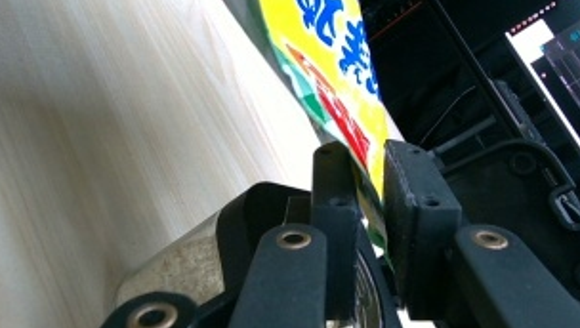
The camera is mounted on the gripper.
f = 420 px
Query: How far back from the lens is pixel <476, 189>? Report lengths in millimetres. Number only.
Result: 175
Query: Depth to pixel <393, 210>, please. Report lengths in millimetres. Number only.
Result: 89
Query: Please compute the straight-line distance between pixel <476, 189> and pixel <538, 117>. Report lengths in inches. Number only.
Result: 71.1
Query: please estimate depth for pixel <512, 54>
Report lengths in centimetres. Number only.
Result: 156.2
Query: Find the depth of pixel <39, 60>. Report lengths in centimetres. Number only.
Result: 20.6
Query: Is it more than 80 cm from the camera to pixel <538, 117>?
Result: Yes
